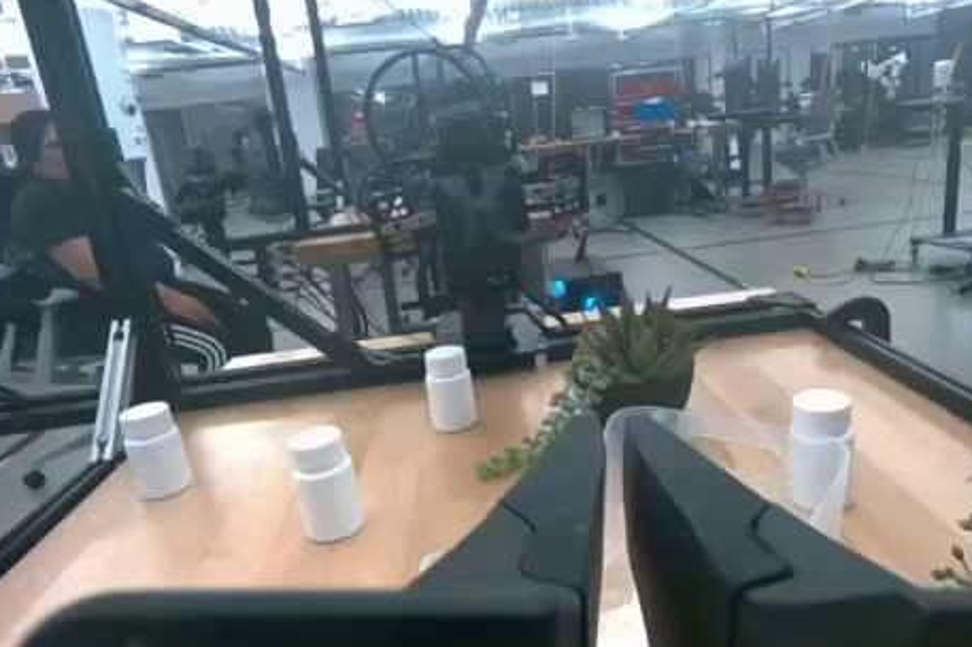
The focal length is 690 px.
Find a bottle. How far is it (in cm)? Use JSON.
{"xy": [449, 371], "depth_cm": 60.6}
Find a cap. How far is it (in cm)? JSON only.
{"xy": [145, 422], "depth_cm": 53.8}
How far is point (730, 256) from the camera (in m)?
4.187
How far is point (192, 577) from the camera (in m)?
0.445
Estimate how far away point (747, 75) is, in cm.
456.6
